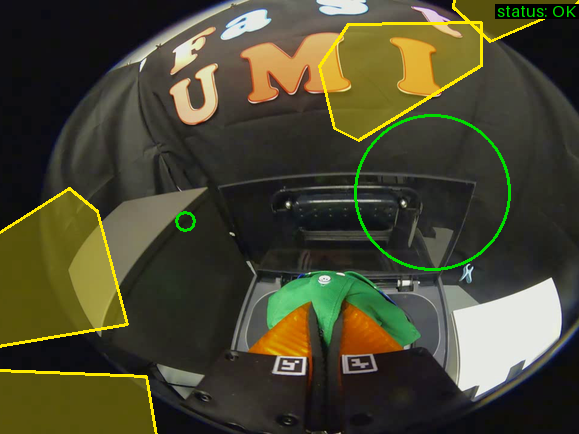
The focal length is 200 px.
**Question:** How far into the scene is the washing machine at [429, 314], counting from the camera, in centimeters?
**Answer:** 24.2

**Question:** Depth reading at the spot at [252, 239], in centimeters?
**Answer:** 36.1

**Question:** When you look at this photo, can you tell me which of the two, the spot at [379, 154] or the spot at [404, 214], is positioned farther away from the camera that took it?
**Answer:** spot at [379, 154]

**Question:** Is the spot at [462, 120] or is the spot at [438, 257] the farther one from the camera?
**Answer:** spot at [462, 120]

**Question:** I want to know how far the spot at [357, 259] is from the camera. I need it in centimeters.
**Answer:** 31.5

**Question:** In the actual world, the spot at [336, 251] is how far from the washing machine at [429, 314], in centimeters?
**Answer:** 22.2

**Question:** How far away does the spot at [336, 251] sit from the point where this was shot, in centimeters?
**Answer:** 32.2

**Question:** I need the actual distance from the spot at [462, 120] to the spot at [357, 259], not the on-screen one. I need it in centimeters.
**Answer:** 71.6

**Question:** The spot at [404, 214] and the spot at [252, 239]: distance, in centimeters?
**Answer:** 26.4

